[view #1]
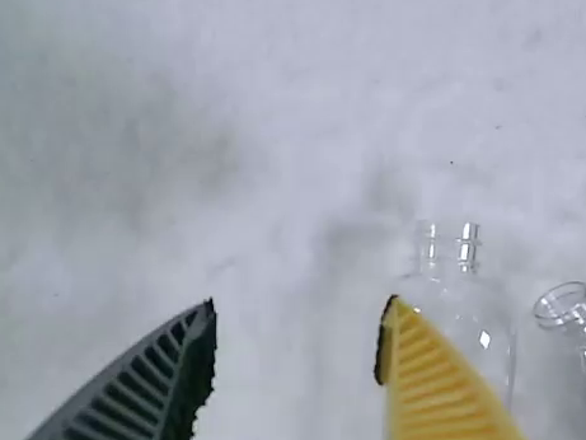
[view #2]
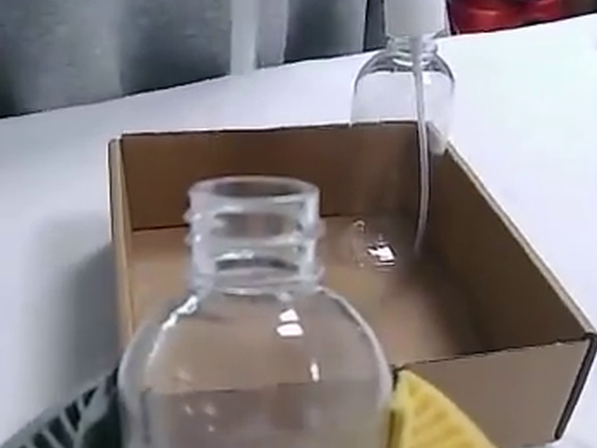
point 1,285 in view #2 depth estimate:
12.9 inches
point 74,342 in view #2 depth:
12.1 inches
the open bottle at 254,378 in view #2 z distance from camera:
4.1 inches
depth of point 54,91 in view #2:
17.3 inches
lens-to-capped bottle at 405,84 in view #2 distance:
11.4 inches
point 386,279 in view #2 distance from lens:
13.2 inches
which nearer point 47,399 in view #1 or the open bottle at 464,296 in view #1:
point 47,399 in view #1
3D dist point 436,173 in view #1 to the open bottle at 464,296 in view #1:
1.6 inches
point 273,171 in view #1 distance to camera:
7.1 inches
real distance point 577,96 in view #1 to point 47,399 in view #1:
7.9 inches
